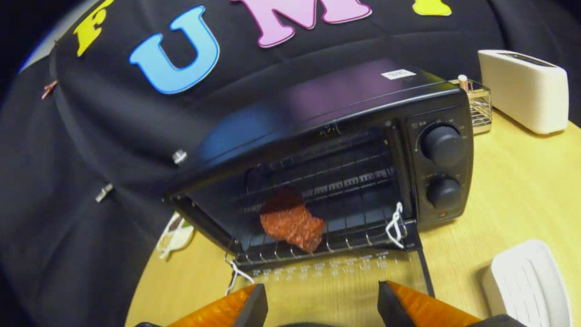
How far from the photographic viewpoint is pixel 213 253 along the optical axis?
16.23 inches

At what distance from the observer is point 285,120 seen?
225 mm

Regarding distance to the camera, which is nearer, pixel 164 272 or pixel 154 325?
pixel 154 325

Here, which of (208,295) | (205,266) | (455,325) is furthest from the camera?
(205,266)

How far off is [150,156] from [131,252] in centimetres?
43.8

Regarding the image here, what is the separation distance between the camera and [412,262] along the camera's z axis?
212 mm

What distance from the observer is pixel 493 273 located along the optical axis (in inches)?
4.64

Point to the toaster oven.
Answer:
[354, 143]

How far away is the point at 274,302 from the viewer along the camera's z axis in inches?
9.85

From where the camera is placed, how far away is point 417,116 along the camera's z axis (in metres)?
0.156

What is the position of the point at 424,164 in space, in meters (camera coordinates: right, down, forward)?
(0.118, -0.003, 0.179)

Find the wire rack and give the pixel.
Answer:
(346, 202)

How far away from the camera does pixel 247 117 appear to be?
32.6 centimetres

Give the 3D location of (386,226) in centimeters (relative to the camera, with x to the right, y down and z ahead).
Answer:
(9.8, 7.3, 21.3)

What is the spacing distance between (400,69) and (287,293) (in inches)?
13.77

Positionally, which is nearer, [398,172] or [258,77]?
[398,172]

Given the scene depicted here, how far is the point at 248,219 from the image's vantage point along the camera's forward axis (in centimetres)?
36.9

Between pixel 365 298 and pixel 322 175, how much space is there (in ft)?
0.711

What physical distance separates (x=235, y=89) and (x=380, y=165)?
0.571 m
